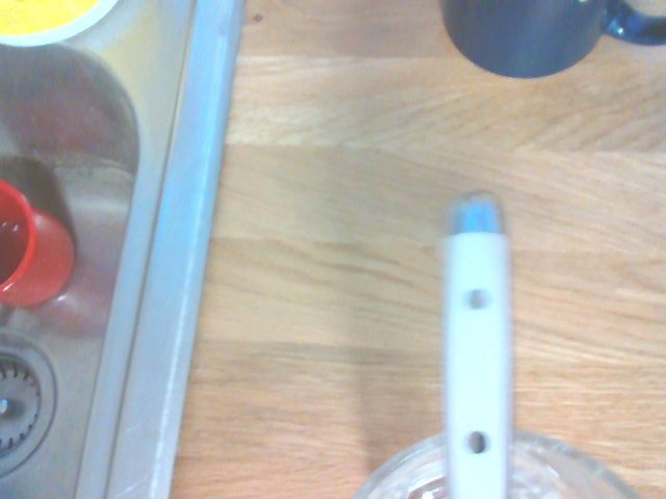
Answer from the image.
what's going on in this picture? it's a slightly blurry look down at a wooden countertop beside a metal sink, with a few kitchen items around.
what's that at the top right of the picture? a dark blue mug
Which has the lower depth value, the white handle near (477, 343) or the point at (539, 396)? The white handle near (477, 343).
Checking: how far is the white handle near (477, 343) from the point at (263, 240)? 0.181 metres.
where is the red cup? the red cup is in the metal sink, near the drain.
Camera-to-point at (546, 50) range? 0.294 metres.
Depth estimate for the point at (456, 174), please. 0.304 metres.
